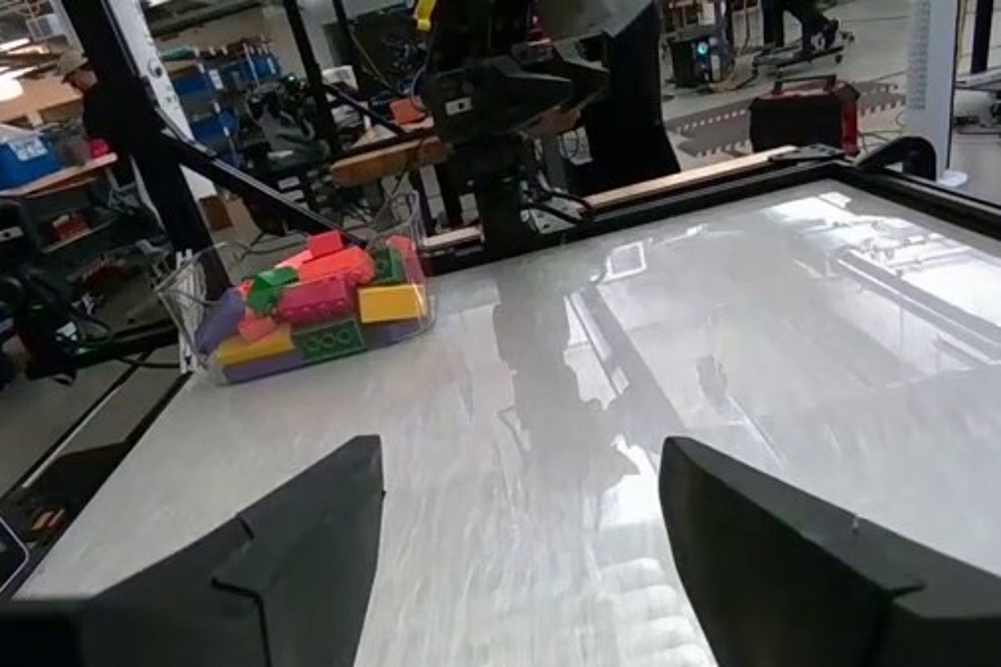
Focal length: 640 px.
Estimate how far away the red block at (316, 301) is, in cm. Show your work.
Real size: about 7.3 cm
Endpoints: (277, 309), (353, 294)
Apparent size = sqrt((353 - 277)^2 + (309 - 294)^2) = 77 px
Distance = focal length * real size / apparent size = 640 * 7.3 / 77 = 60.7 cm
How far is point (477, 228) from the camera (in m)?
0.788
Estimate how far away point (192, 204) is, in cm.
80.3
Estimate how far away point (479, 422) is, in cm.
43.9
